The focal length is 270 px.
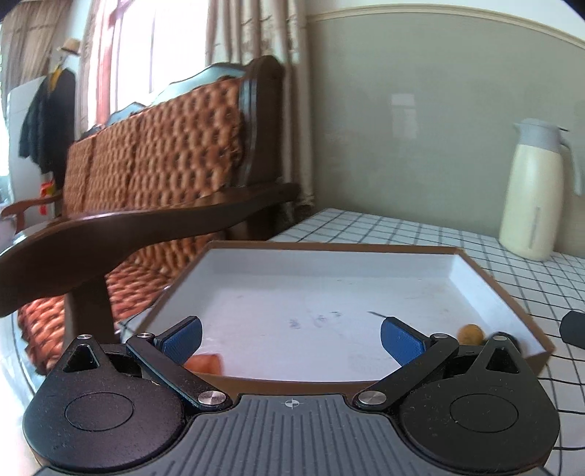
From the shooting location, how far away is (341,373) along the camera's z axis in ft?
0.660

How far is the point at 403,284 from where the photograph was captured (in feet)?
1.063

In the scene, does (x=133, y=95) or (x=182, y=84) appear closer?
(x=182, y=84)

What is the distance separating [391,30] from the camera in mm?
473

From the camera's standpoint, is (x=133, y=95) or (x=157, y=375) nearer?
(x=157, y=375)

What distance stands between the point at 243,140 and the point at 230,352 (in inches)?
19.33

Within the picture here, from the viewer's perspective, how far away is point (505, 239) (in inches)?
16.74

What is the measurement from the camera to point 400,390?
0.062m

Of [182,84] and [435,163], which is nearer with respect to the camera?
[435,163]

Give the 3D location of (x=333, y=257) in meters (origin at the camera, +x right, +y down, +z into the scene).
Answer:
(0.051, 0.006, 0.335)

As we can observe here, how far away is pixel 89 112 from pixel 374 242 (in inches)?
71.15

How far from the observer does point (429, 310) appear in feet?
0.894

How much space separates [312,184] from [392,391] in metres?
0.679

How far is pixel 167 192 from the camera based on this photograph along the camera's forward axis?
0.671 meters

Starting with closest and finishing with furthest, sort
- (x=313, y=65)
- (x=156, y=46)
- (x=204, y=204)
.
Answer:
(x=204, y=204)
(x=313, y=65)
(x=156, y=46)

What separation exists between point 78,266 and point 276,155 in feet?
1.738

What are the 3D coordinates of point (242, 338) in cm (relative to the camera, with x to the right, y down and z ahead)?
(-4.6, 7.9, 24.2)

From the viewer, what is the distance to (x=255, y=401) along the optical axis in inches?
2.35

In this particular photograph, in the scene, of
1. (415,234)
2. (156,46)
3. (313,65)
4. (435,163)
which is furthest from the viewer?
(156,46)

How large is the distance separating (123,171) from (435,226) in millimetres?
997

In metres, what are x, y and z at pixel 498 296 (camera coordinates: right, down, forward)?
(0.213, 0.045, 0.223)

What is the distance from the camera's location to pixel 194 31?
2.688 ft

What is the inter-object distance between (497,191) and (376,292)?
450 mm
